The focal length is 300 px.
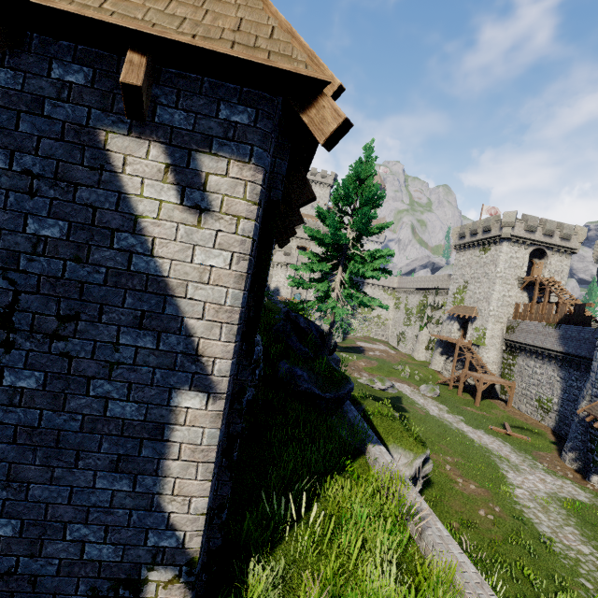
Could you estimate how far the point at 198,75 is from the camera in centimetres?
282

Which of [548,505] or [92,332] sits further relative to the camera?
[548,505]

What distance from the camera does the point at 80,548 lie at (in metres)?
3.05

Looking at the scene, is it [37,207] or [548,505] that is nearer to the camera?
[37,207]

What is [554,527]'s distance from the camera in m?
14.5

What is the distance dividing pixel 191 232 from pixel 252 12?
2.37 metres

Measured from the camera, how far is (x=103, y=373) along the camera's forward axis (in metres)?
3.01

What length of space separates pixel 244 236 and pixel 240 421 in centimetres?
231

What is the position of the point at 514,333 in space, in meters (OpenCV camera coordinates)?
(26.11, 4.13, 36.25)

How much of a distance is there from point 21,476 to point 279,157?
4.38 metres

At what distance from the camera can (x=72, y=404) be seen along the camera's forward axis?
2988 mm

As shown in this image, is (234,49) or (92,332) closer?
(234,49)

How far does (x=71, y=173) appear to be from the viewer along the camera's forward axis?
114 inches

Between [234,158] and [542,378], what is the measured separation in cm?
3915

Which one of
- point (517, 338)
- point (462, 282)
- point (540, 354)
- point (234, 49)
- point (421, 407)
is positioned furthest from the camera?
point (462, 282)

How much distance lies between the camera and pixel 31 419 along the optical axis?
295cm

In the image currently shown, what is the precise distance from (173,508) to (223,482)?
2.44 feet

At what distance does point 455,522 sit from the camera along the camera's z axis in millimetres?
13625

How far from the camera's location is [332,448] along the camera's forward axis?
7.99m

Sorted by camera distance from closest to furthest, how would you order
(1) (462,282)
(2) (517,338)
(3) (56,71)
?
(3) (56,71) → (2) (517,338) → (1) (462,282)

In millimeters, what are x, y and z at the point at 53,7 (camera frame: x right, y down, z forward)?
(-1889, -2249, 2303)

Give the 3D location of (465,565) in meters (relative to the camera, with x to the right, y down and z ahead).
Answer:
(2.88, 4.61, 5.17)

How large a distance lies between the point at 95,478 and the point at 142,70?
3.80 metres
